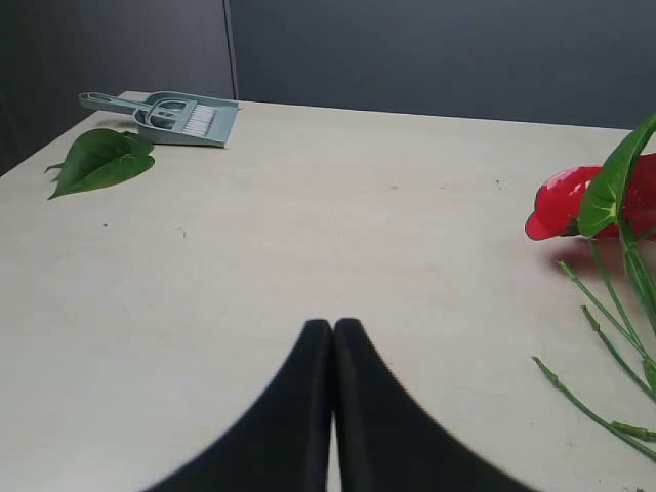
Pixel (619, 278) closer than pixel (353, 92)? yes
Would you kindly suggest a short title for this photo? Tabletop with scattered plant pieces
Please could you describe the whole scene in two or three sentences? The view looks across a light-coloured table, most of which is bare, with a dark grey backdrop behind it. A dustpan and a single green leaf lie near the far left corner, while something shiny and red sits at the right edge among green leaves and cut stems. Two dark, pointed gripper fingers reach in from the bottom of the picture.
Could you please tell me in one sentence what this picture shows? A pale tabletop holds a grey-green dustpan, a green leaf, and a glossy red item with green leaves and stems, with a dark gripper in the foreground.
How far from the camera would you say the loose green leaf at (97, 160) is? around 50.5 centimetres
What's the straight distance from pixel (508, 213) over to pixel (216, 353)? around 29.6 centimetres
